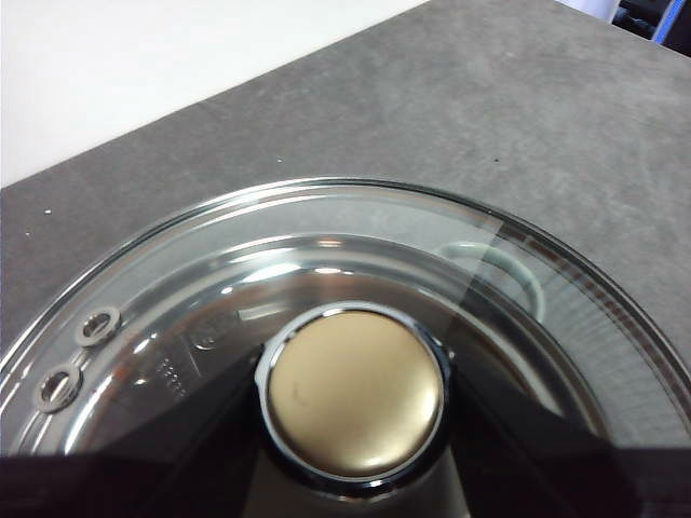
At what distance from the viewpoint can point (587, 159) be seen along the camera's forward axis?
1.749 ft

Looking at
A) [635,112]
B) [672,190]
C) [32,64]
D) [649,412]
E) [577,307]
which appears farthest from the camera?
[635,112]

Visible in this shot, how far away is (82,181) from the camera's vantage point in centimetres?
49.9

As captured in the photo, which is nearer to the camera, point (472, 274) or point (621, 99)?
point (472, 274)

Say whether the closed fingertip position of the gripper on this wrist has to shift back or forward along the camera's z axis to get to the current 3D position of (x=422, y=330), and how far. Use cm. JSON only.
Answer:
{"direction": "back", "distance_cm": 2.3}

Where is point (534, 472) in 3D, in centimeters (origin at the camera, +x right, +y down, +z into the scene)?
(2.8, 3.2, 7.5)

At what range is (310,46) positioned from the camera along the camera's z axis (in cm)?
66.3

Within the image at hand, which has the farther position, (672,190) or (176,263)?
(672,190)

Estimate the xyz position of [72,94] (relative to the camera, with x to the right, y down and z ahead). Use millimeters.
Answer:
(-273, -161, 479)

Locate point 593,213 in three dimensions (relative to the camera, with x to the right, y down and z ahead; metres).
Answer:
(0.234, -0.045, 0.482)

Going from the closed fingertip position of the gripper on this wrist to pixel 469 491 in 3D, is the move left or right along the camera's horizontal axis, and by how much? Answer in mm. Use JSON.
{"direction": "right", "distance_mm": 25}

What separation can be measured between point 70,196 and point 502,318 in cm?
46.5

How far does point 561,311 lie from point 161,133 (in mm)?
506

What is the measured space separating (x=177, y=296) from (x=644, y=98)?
2.089 feet

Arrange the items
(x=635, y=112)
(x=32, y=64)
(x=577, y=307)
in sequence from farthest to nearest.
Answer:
(x=635, y=112)
(x=32, y=64)
(x=577, y=307)

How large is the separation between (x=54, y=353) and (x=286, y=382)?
0.345 ft

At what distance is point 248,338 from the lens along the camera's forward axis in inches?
6.74

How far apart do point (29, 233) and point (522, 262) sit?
1.497 ft

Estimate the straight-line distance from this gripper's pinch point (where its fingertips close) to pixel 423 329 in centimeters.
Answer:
3.0

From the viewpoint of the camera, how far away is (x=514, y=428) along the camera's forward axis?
0.085 metres

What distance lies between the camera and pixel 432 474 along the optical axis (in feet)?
0.393

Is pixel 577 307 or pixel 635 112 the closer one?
pixel 577 307

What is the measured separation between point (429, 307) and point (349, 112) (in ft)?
1.479

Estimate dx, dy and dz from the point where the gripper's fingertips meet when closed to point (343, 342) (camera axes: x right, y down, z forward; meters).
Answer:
(-0.002, -0.009, -0.026)

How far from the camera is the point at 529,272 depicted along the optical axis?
0.177 meters

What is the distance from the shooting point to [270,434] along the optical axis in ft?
0.312

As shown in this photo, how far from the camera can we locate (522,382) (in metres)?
0.158
